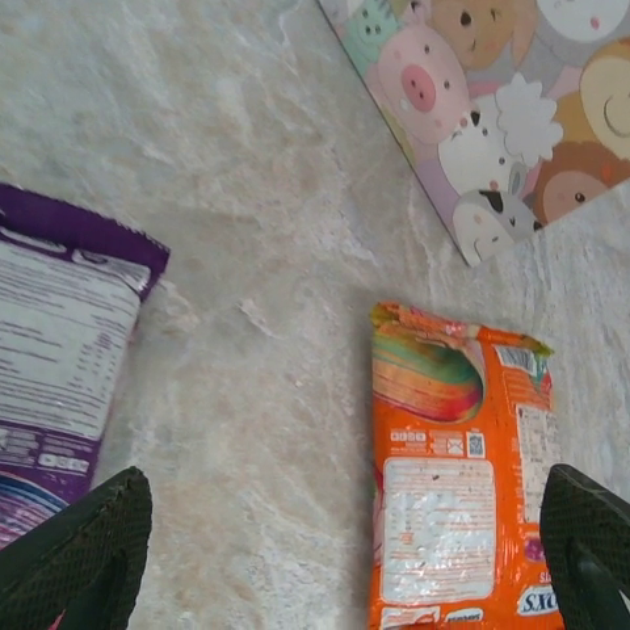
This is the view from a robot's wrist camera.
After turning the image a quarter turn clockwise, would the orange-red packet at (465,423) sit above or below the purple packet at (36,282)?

Below.

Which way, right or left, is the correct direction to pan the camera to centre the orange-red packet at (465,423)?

Right.

